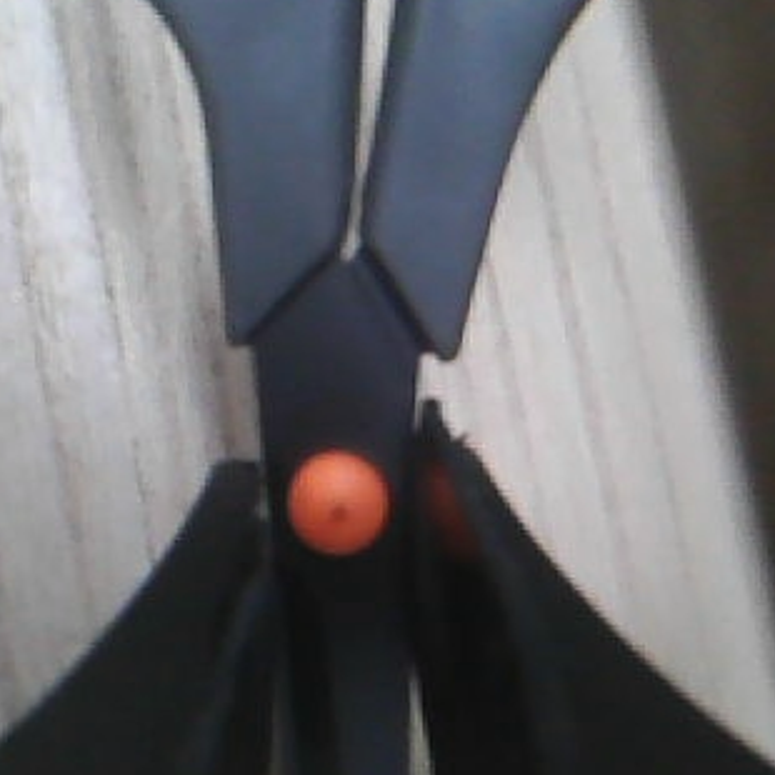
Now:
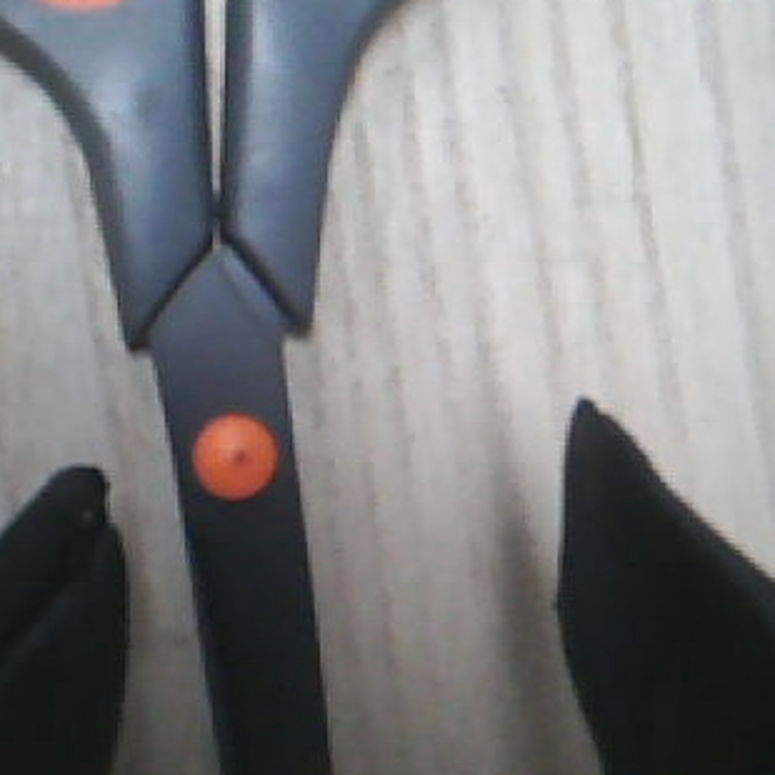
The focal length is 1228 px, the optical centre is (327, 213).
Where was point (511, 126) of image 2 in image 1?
hidden
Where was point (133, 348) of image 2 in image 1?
moved
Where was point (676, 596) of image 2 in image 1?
on the gripper
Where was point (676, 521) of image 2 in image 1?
on the gripper
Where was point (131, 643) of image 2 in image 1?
on the gripper
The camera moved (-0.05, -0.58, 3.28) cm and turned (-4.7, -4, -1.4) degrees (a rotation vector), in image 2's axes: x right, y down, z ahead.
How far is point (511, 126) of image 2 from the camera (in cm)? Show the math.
Same point in image 1: hidden, so can't triangulate
Estimated depth ≈ 16.5 cm
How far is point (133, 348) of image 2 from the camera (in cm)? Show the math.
Same point in image 1: it moved, so can't triangulate
Estimated depth ≈ 14.5 cm
